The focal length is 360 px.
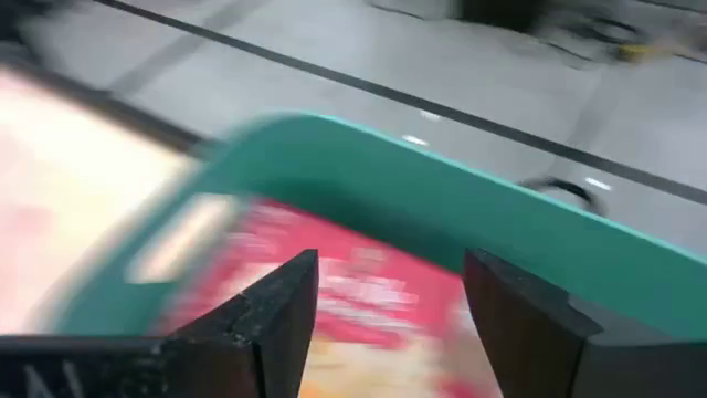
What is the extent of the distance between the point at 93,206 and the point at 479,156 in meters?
1.350

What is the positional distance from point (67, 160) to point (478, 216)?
38.0cm

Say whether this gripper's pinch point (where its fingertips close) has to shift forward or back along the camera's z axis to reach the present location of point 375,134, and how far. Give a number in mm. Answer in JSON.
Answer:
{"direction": "forward", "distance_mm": 80}

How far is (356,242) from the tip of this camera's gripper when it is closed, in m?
0.090

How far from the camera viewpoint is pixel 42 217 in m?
0.307

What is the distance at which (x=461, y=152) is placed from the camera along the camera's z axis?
4.740ft

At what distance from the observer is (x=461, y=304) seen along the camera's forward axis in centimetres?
17.5

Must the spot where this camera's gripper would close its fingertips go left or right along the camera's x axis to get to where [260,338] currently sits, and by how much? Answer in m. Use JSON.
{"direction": "left", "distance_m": 0.026}

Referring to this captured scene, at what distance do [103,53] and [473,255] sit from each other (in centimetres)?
233.1

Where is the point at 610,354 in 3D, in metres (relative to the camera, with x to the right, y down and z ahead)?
(0.038, 0.023, 0.053)

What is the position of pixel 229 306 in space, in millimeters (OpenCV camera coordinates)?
(-24, 20, 69)

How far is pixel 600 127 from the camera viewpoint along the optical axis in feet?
5.002

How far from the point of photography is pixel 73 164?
0.342 meters

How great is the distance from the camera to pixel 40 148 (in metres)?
0.355

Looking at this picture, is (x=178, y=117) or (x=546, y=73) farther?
(x=546, y=73)

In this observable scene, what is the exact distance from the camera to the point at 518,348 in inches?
3.03

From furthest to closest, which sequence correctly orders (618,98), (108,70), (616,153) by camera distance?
(108,70), (618,98), (616,153)

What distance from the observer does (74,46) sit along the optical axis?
1880 mm

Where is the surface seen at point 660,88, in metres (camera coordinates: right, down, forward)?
(1.423, -0.523, 1.659)

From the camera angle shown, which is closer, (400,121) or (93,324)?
(93,324)

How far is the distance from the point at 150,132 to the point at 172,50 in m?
1.827

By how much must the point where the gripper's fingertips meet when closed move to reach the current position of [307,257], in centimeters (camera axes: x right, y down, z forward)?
(-2.4, -0.3, -1.1)

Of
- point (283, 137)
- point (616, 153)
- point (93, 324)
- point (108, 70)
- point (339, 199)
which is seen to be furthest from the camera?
point (108, 70)

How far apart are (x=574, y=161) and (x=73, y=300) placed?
161.5cm

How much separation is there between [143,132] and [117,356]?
15.29 inches

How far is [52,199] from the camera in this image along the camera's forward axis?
31.8 centimetres

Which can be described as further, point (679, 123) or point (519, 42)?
point (519, 42)
